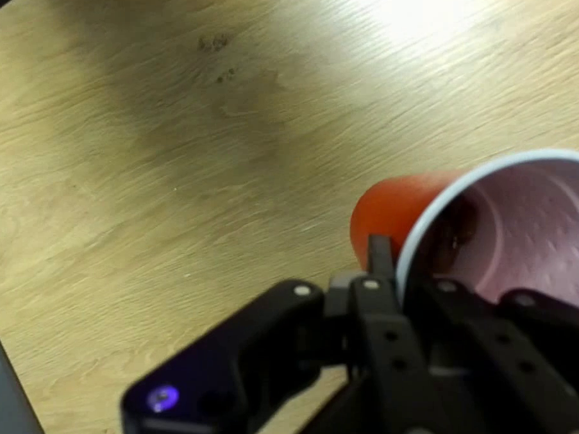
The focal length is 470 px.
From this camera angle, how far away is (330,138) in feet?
1.19

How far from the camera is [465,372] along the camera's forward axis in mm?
100

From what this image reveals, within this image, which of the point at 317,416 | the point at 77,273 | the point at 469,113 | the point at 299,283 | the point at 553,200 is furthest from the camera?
the point at 77,273

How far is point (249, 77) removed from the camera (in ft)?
1.22

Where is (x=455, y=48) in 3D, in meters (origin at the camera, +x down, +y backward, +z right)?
(-0.118, -0.329, 0.116)

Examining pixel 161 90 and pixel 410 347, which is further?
pixel 161 90

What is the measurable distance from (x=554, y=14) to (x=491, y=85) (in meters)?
0.06

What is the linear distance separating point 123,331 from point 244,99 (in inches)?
9.66

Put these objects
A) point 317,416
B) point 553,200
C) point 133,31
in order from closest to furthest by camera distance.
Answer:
1. point 317,416
2. point 553,200
3. point 133,31

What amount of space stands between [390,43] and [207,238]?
0.21m

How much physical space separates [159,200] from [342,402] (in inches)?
13.70

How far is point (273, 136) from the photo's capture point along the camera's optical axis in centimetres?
37.4

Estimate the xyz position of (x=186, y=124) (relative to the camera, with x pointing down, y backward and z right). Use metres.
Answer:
(-0.076, -0.391, -0.085)

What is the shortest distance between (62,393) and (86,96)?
0.974 ft

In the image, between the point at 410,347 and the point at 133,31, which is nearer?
the point at 410,347

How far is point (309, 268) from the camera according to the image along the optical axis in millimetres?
386

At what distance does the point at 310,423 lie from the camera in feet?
0.28

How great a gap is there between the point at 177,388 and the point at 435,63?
0.31m

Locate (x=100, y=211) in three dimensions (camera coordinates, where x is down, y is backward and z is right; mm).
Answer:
(-5, -428, -171)

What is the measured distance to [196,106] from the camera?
38.6 centimetres

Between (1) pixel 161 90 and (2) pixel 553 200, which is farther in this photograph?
(1) pixel 161 90

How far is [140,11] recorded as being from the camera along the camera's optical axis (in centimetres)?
38.4

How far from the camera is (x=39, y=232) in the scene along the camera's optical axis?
0.45 m
